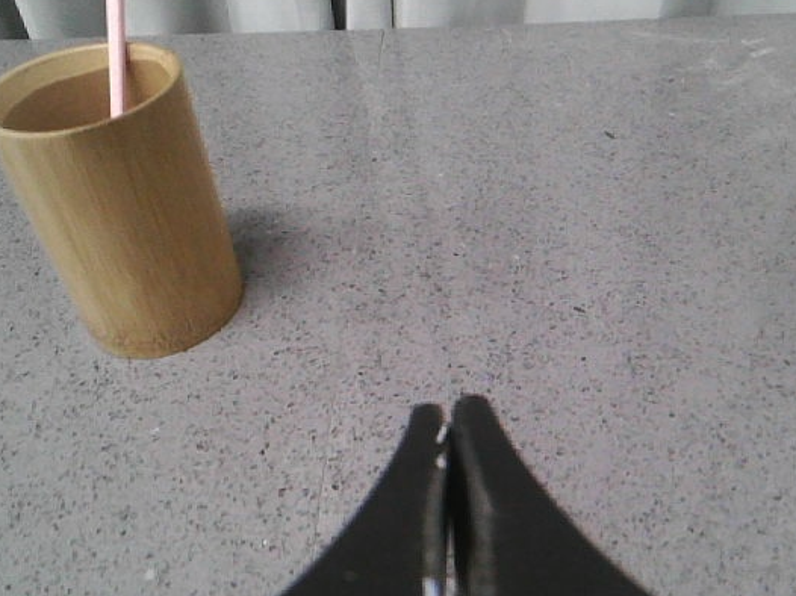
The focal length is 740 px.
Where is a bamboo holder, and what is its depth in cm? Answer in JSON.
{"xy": [115, 194], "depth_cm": 30.4}
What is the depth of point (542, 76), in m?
0.580
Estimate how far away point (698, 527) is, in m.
0.291
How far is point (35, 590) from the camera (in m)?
0.281
